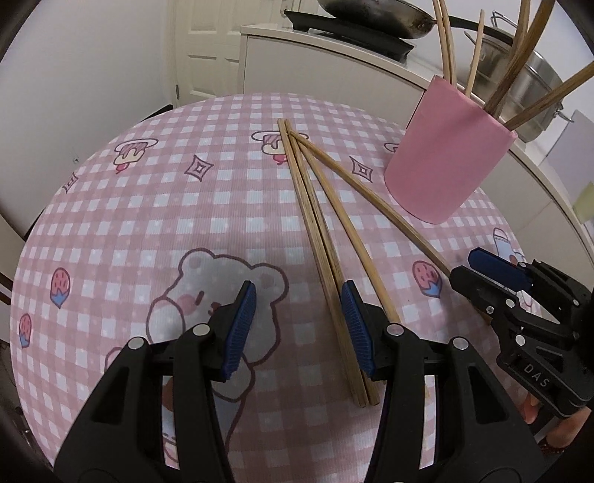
What's the distance to the surface at column 252, row 82 from the camera position? Give it in metres. Number only.
Answer:
0.444
Need to know how much deeper the surface at column 294, row 46 is than the surface at column 430, row 378. Give it in metres. Number only.
Answer:
0.236
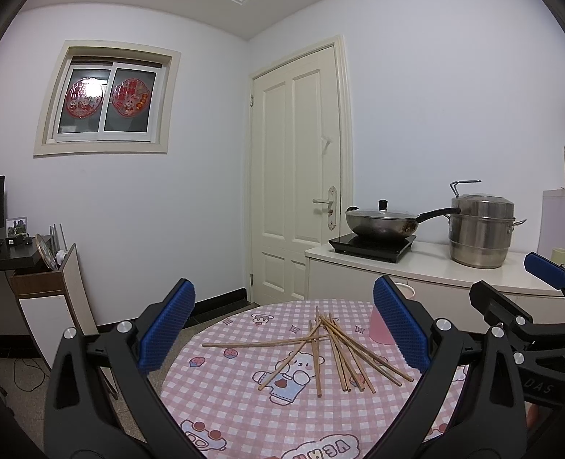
What's the distance to the surface at column 288, row 339 from the camera position? Give it in metres. Number only.
Answer:
0.420
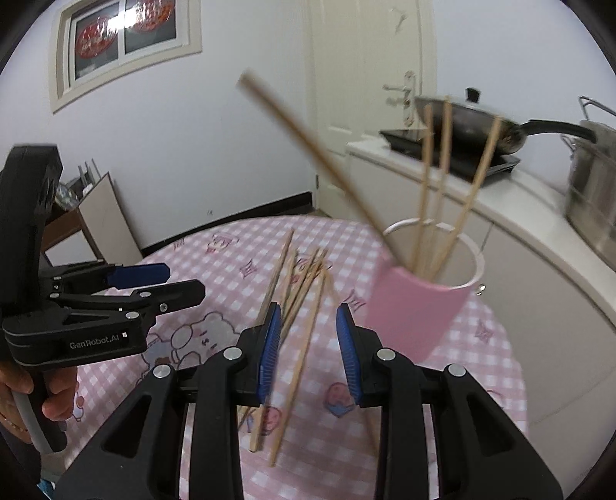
What's the distance to the surface at column 131, row 191 from the camera position? Give it in metres. Number only.
Answer:
1.185
